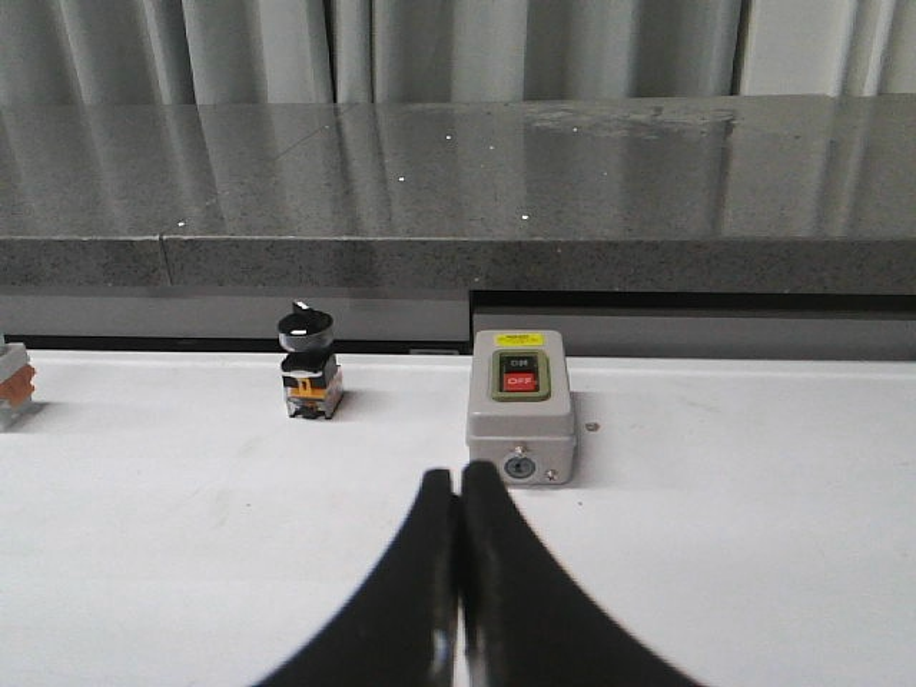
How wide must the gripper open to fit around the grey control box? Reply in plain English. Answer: Roughly 5.5 cm.
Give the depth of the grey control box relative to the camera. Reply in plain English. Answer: Estimated at 38.2 cm.
